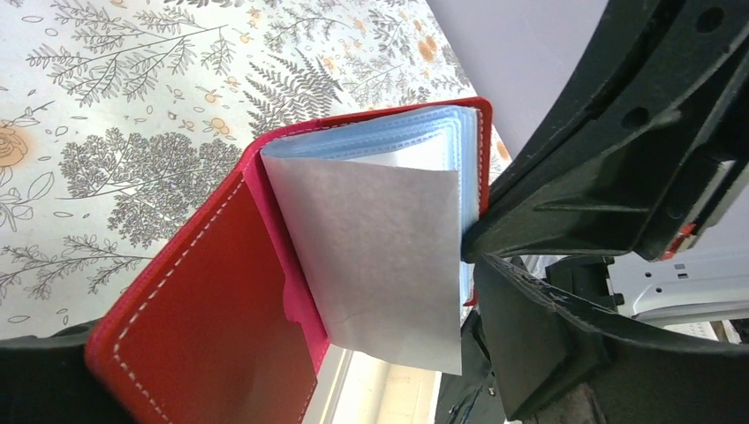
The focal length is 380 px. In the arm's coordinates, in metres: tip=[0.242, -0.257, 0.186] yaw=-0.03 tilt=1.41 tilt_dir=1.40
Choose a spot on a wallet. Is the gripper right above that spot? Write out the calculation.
Wallet: pixel (216, 331)
Spot straight below the gripper: (203, 328)
Error right in the picture ~ -0.057 m (measured in the arm's xy plane; from this camera angle, the point appears right of the landing spot)
Error up in the picture ~ -0.035 m
Picture right, in the arm's axes = (cos(yaw), sin(yaw)) = (cos(-0.03), sin(-0.03)) = (1.000, -0.030)
Picture up, in the arm's axes = (-sin(yaw), cos(yaw)) = (0.030, 1.000)
Move = error right * picture right + error up * picture up = -0.057 * (1.000, -0.030) + (-0.035) * (0.030, 1.000) = (-0.058, -0.033) m
Target = tip + move = (0.242, -0.257) + (-0.058, -0.033) = (0.184, -0.290) m
Distance to move = sqrt((-0.058)**2 + (-0.033)**2) = 0.067 m
Lined up (within 0.02 m)? 0.067 >= 0.02, so no
